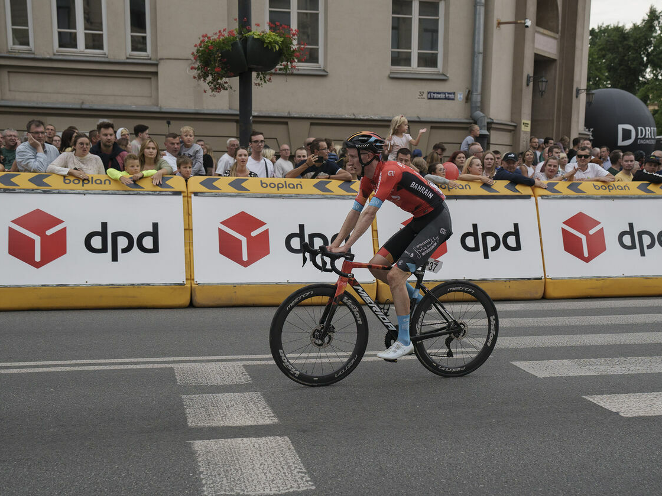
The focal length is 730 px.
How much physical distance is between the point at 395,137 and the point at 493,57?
36.9ft

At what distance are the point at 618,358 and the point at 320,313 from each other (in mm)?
2896

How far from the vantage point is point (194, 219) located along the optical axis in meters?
9.10

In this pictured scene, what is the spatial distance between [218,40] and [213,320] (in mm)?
5734

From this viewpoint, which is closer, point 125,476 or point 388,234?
point 125,476

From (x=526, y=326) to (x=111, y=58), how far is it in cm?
1380

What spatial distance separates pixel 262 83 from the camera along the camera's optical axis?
18645 mm

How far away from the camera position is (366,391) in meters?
5.43

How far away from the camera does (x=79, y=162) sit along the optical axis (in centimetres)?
935

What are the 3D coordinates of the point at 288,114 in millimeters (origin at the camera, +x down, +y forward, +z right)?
(-3536, 19279, -1136)

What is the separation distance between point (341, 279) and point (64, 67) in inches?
578

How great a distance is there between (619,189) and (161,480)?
8633mm

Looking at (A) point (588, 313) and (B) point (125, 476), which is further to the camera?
(A) point (588, 313)

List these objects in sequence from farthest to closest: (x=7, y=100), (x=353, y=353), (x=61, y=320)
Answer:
(x=7, y=100), (x=61, y=320), (x=353, y=353)

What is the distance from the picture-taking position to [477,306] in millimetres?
5843

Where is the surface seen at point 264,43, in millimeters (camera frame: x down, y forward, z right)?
(-3144, 11191, -1023)

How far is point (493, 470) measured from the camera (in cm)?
392

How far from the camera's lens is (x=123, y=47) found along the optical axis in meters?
18.2

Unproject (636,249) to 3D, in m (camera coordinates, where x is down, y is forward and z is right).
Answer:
(0.02, 10.20, 4.31)

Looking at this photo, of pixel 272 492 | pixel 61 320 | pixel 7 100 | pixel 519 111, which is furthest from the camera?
pixel 519 111

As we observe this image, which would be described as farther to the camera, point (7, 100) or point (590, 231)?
point (7, 100)

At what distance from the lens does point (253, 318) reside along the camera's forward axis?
8.20 m

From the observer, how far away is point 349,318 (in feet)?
17.9
